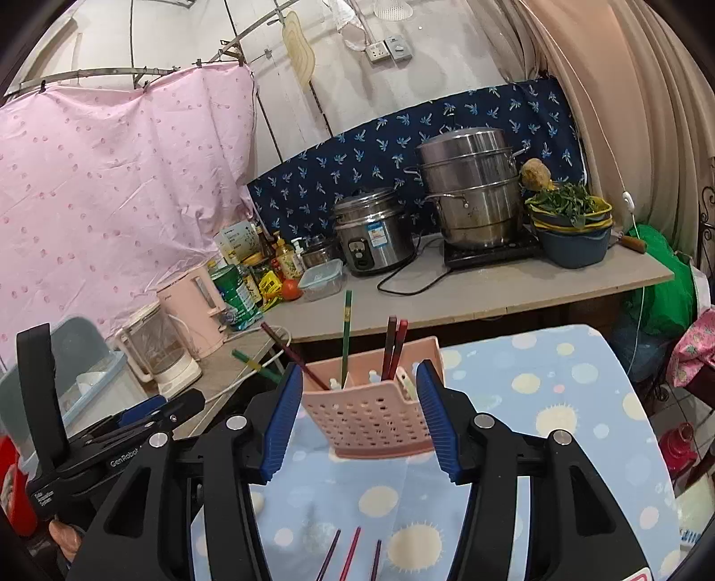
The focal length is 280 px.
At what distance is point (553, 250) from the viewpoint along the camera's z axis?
554 mm

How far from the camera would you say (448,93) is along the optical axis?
859 millimetres

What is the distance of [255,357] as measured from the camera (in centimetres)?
62.8

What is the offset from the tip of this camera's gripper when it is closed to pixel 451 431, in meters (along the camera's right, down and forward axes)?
(0.027, 0.004, -0.054)

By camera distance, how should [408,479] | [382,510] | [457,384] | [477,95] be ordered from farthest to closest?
[477,95]
[457,384]
[408,479]
[382,510]

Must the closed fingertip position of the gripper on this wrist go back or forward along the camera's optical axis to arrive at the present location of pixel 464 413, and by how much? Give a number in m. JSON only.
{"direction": "back", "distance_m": 0.047}

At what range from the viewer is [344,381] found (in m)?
0.359

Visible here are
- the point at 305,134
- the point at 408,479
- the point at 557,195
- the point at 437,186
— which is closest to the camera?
the point at 408,479

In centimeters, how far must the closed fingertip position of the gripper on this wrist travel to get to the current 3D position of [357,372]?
24.4

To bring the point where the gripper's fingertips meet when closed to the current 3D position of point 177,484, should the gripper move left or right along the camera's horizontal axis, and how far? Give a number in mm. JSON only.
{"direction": "left", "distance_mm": 55}

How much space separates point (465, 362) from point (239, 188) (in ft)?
3.998

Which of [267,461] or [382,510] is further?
[382,510]

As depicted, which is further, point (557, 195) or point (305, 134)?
point (305, 134)

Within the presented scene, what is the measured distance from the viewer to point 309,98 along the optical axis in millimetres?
1010

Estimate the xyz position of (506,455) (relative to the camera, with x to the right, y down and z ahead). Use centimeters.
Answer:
(4.1, 4.3, 6.0)

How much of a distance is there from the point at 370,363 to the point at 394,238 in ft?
1.932

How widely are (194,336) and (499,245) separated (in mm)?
896

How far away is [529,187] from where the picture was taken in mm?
678

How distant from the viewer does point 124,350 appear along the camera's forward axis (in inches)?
22.30

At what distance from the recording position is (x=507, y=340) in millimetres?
471

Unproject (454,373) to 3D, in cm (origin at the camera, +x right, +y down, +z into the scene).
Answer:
(16.5, 12.8, 45.3)

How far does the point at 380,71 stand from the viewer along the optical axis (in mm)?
878

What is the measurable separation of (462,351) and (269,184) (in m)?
1.114

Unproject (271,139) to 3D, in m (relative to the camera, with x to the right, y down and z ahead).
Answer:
(-0.436, -0.792, 1.151)

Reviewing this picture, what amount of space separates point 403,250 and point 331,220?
46.7 cm

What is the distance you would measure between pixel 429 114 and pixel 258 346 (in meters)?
0.972
